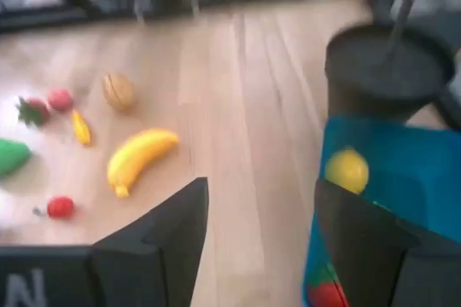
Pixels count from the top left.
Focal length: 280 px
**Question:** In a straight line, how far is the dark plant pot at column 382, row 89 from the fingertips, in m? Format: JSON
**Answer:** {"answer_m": 0.211}

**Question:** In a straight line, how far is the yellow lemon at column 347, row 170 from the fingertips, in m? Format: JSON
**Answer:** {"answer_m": 0.190}

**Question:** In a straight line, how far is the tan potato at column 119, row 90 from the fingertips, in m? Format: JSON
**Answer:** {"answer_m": 0.333}

